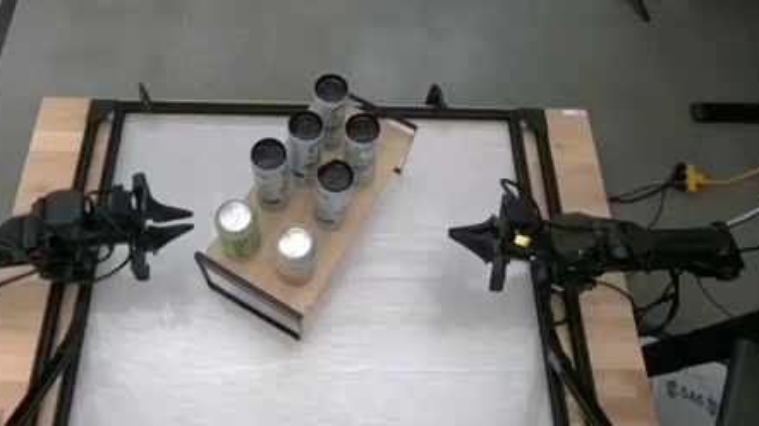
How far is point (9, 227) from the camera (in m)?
0.872
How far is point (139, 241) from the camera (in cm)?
87.4
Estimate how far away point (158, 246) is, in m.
0.914
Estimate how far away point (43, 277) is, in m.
0.952
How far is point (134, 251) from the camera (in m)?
0.853
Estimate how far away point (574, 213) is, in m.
0.801
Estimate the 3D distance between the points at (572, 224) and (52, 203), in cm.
76.6
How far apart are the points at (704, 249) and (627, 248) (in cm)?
13.9
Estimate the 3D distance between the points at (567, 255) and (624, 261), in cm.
9.7
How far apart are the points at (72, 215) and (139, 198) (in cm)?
14.7
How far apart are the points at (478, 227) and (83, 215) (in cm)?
63.9
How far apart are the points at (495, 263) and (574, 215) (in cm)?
13.3
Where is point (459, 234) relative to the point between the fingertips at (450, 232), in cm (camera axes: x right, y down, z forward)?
1.0, 0.2, -1.6
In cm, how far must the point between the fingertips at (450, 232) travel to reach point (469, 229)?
3.2
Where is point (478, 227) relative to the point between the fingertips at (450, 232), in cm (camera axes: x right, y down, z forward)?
4.2, -1.0, -1.7
